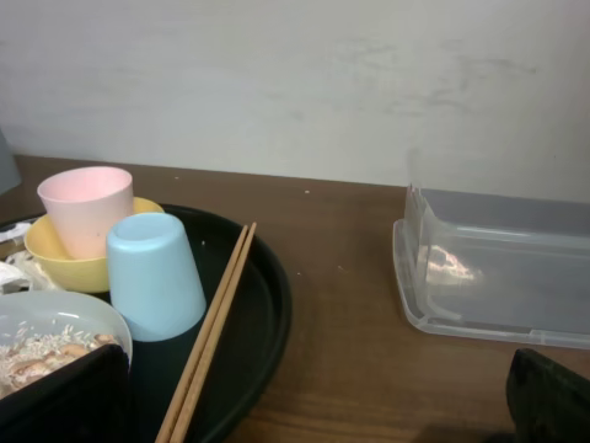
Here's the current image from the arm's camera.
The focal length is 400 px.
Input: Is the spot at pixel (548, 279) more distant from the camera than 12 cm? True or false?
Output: true
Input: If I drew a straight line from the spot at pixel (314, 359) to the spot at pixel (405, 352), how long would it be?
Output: I'd say 7.5 cm.
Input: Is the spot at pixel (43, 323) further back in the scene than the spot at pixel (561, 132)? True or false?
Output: false
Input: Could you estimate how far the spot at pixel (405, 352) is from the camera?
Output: Depth: 32.3 cm.
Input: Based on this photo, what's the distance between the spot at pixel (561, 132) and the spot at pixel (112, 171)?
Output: It's about 57.2 cm.
